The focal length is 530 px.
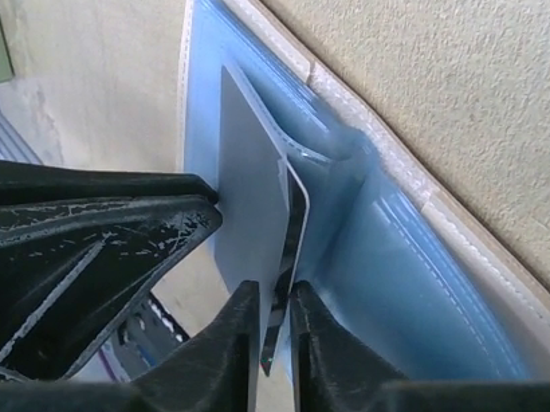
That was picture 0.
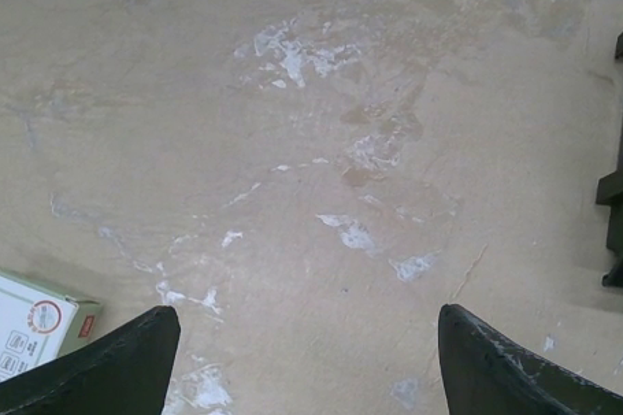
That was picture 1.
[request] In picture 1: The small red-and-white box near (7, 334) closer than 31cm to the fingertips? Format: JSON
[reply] {"answer": true}
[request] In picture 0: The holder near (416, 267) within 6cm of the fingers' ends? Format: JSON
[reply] {"answer": true}
